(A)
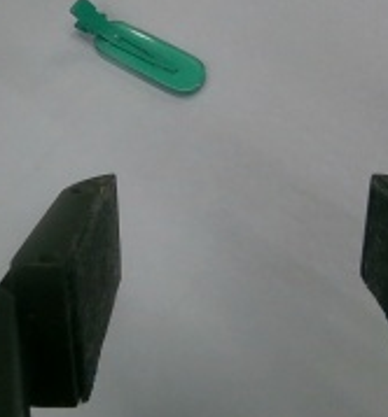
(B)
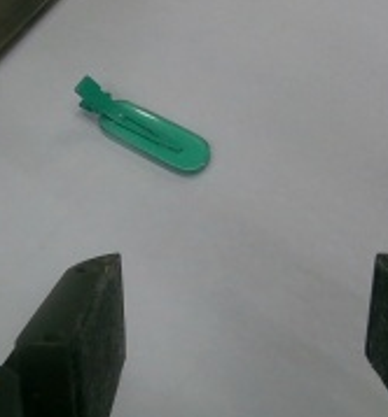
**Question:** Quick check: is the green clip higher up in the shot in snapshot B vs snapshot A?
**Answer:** no

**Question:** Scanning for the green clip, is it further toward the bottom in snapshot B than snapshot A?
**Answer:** yes

